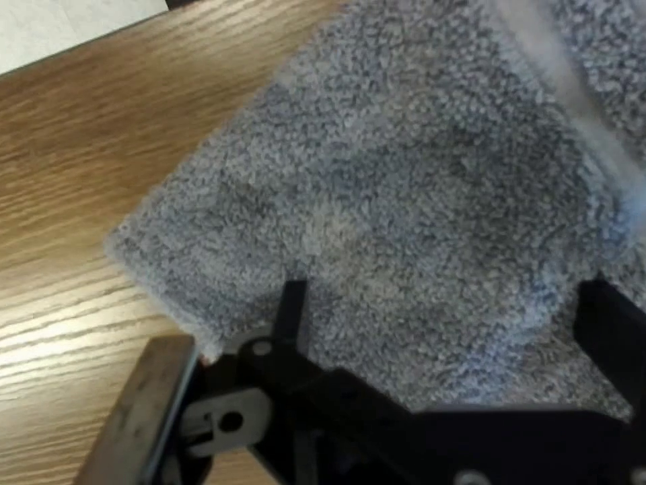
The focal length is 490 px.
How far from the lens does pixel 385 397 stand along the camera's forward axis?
0.303 ft

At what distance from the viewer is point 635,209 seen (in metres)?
0.145

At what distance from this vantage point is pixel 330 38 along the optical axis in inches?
5.79

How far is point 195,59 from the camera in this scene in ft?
0.515

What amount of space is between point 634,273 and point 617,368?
0.040 m

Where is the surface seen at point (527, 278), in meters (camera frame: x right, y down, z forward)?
(0.068, 0.012, 0.159)

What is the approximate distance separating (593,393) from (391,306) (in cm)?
7.9

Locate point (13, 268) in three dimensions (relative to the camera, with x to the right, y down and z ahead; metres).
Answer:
(-0.114, 0.010, 0.192)

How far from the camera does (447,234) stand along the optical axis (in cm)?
16.0

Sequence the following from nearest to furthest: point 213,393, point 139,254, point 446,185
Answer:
point 213,393 < point 446,185 < point 139,254

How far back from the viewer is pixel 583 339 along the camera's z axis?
149mm

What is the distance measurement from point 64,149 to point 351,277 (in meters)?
0.106

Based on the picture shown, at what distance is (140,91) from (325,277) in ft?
0.279

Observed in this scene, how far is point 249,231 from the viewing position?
0.172 meters

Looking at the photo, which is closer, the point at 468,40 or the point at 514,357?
the point at 468,40

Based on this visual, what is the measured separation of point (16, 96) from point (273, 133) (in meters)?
0.087

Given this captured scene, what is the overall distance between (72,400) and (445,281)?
15.7 cm

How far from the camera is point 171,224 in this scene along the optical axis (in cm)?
17.6

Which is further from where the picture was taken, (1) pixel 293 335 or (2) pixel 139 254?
(2) pixel 139 254

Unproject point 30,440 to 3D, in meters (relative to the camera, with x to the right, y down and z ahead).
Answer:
(-0.123, 0.084, 0.220)

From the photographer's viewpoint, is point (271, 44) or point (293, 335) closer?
point (293, 335)

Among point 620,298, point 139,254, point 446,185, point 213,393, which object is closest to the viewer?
point 213,393

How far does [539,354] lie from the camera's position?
169 millimetres
